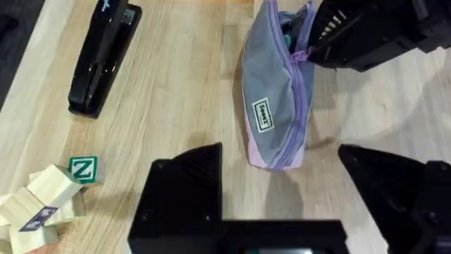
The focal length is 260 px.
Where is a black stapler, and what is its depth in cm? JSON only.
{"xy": [102, 57], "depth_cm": 32.6}
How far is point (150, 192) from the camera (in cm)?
11.7
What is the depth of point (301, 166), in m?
0.346
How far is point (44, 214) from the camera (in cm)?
24.8
